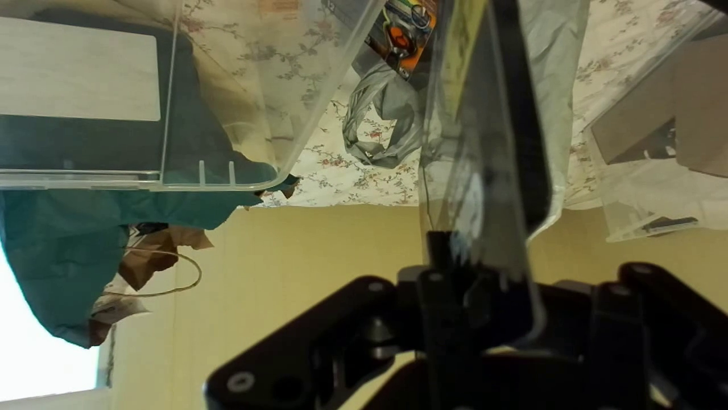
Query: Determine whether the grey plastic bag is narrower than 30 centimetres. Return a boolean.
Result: True
